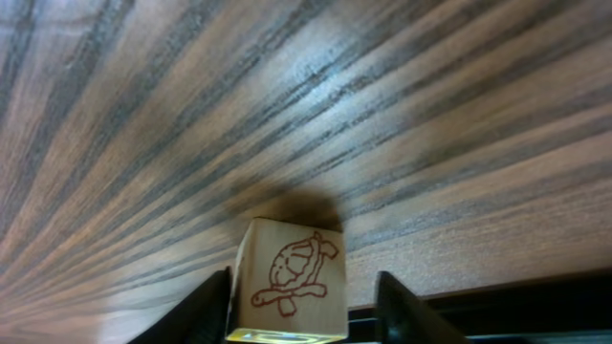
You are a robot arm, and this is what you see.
| the cube at column 290, row 310 lateral displacement (m; positive means right) | -0.003 |
